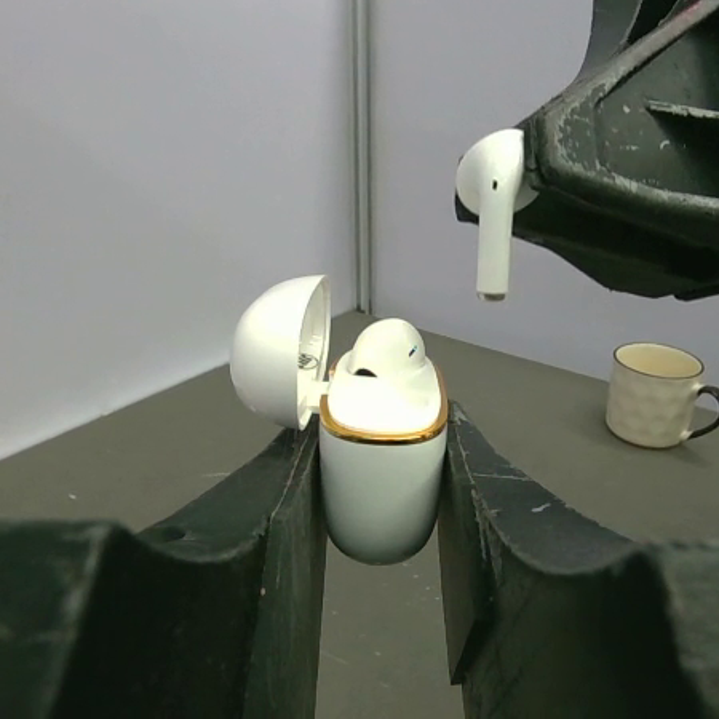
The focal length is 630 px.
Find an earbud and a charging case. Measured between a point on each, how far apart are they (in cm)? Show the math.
Earbud: pixel (390, 344), depth ~ 11.1 cm
Charging case: pixel (382, 416), depth ~ 10.2 cm
Offset in the image plane ~ 1.2 cm
Depth offset = 11.1 - 10.2 = 0.9 cm
Total distance = sqrt(offset in the image plane**2 + depth offset**2) = sqrt(1.2**2 + 0.9**2) = 1.5 cm
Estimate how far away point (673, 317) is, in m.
0.80
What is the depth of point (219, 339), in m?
0.88
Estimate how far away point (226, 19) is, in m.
0.77
